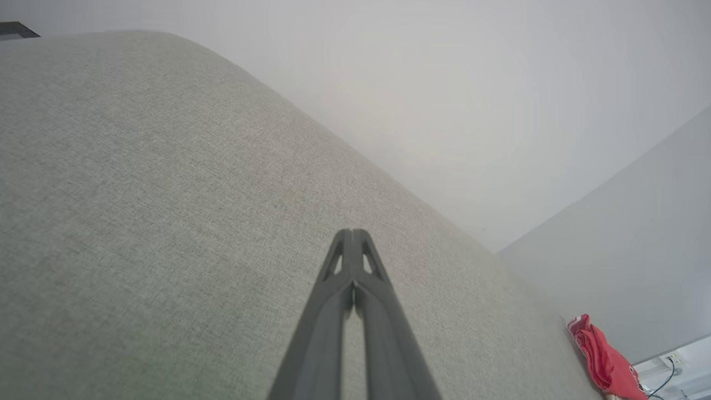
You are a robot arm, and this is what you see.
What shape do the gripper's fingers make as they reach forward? They form a narrow, pointed wedge that tapers toward the tip.
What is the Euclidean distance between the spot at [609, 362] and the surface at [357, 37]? 0.642m
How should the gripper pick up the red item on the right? Gently pinch a fold.
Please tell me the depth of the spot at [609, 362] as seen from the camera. 0.354m
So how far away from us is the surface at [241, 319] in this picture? 0.163m
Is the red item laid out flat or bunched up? It looks bunched up and creased.
